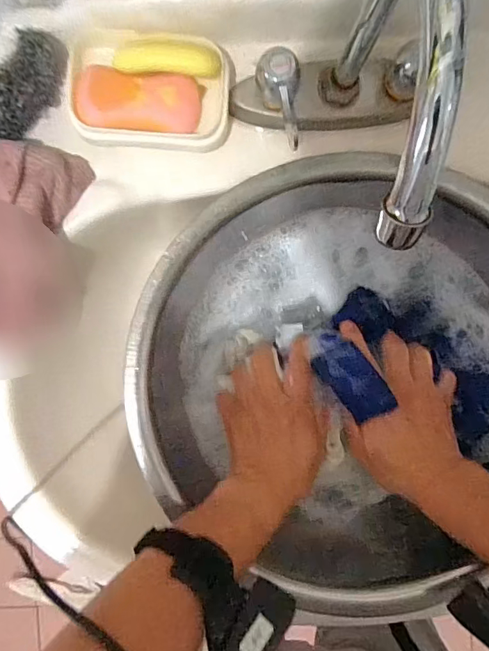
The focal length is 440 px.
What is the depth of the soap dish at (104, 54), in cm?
33.9
